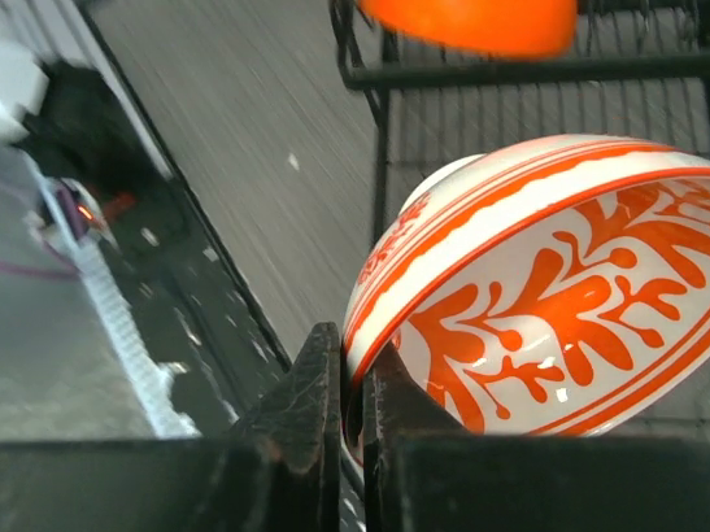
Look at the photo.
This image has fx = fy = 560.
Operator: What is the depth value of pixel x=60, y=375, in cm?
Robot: 54
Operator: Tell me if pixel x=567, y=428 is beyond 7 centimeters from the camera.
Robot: Yes
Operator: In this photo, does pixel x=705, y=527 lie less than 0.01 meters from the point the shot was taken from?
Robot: No
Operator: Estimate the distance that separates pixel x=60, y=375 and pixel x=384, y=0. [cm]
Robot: 46
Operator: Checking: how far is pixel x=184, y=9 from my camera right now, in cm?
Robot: 63
